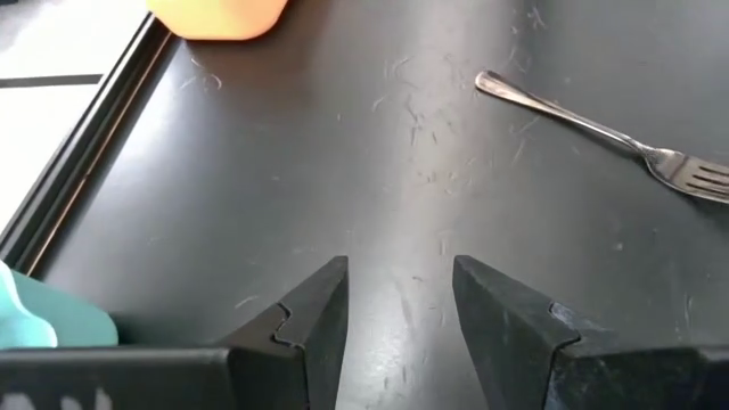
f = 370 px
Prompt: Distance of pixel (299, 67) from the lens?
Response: Around 12 in.

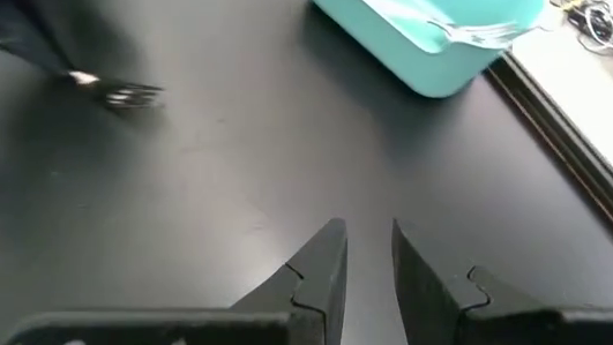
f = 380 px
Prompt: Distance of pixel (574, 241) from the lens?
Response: Around 11 in.

